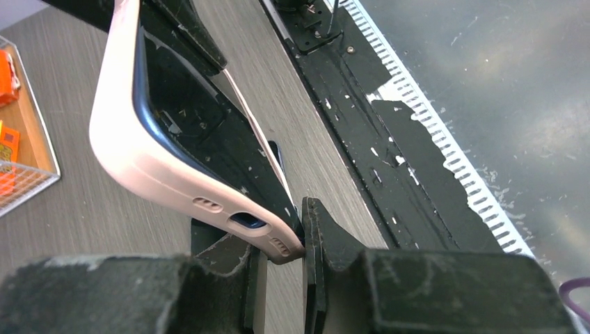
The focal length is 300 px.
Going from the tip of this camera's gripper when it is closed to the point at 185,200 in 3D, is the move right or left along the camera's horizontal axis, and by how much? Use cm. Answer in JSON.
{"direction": "left", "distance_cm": 2.2}

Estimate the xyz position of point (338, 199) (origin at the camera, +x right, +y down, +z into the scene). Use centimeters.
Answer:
(5.7, 4.1, 39.1)

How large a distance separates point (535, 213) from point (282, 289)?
12.28 inches

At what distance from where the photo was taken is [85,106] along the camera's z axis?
497 millimetres

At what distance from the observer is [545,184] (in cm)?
35.2

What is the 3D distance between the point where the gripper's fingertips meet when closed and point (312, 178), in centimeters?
25.5

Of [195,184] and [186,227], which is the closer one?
[195,184]

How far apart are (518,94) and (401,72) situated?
14.9 centimetres

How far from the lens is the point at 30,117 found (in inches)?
19.46

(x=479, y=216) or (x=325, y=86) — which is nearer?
(x=479, y=216)

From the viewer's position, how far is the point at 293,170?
1.345 feet

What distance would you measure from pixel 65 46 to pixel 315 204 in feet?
2.094

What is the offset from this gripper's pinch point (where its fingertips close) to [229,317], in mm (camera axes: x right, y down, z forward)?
(-10, 13, -87)

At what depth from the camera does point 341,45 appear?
44.5 cm

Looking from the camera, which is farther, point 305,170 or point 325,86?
point 325,86

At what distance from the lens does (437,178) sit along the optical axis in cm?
37.3

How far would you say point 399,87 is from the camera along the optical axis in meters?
0.414

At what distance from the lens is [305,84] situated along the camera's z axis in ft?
1.474

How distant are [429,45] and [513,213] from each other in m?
0.247

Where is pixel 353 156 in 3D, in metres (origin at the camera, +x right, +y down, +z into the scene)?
(0.078, -0.014, 0.402)

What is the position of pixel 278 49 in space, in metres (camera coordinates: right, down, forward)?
(-0.025, -0.184, 0.466)

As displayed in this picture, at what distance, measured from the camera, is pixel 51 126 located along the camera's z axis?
1.634 ft

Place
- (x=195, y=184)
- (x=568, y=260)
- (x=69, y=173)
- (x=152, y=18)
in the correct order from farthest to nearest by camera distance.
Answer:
(x=69, y=173), (x=568, y=260), (x=152, y=18), (x=195, y=184)

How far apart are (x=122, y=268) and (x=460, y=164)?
0.410 m

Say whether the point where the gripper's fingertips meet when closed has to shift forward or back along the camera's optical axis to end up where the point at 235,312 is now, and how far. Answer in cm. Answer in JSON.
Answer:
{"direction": "back", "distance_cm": 8.1}

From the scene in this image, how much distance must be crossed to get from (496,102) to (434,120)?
80 millimetres

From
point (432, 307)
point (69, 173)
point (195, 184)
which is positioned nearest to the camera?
point (432, 307)
